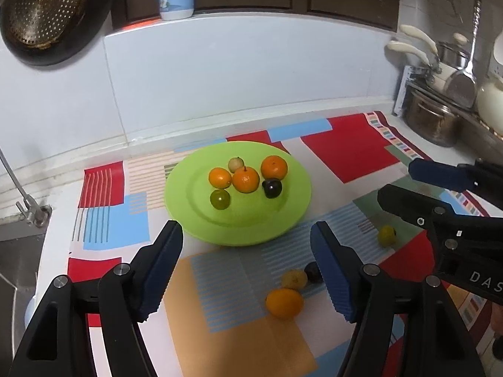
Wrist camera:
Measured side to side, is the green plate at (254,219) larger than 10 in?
Nope.
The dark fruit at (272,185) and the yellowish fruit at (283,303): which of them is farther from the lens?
dark fruit
